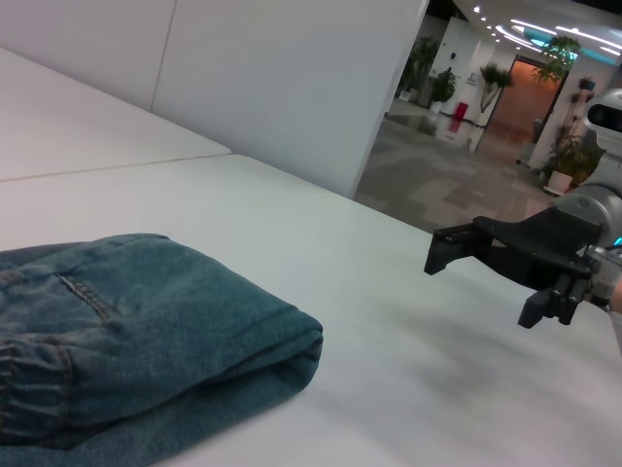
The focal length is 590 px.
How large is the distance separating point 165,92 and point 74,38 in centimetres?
20.3

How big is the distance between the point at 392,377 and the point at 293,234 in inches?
10.61

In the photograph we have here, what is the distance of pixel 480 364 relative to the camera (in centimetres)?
52.6

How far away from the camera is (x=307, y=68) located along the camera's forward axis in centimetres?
93.9

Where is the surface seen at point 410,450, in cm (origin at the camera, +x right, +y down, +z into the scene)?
(6.7, 13.6, 37.8)

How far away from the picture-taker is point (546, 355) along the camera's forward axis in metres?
0.590

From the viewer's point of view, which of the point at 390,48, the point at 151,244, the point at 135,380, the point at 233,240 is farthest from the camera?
the point at 390,48

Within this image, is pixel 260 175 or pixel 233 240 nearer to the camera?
pixel 233 240

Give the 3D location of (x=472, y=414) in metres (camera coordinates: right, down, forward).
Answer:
(0.124, 0.132, 0.442)

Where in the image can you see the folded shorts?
(147, 321)

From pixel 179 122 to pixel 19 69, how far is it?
0.935 ft

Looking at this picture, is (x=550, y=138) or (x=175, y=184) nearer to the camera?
(x=175, y=184)

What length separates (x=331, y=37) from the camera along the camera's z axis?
0.913 m

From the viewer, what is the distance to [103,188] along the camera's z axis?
636 millimetres

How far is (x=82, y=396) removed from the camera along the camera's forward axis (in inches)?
11.11

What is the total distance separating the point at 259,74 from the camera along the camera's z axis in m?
0.970

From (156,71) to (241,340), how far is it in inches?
31.48

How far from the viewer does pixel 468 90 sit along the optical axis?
205.20 inches
